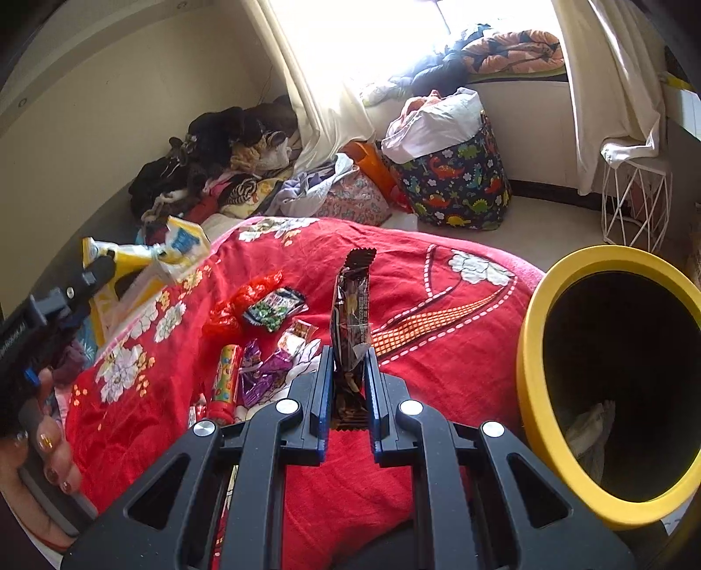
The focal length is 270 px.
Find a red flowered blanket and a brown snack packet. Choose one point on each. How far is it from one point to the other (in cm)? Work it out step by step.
Red flowered blanket: pixel (449, 303), depth ≈ 25.3 cm
Brown snack packet: pixel (351, 291), depth ≈ 11.9 cm
Gap across the image ≈ 10.0 cm
Depth gap = 25.3 - 11.9 = 13.4 cm
Distance = sqrt(gap across the image^2 + depth gap^2) = sqrt(10.0^2 + 13.4^2) = 16.7 cm
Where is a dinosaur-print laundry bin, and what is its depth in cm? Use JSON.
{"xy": [456, 185], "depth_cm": 99.1}
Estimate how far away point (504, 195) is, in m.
1.043
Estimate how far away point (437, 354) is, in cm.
21.8
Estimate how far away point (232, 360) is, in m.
0.272
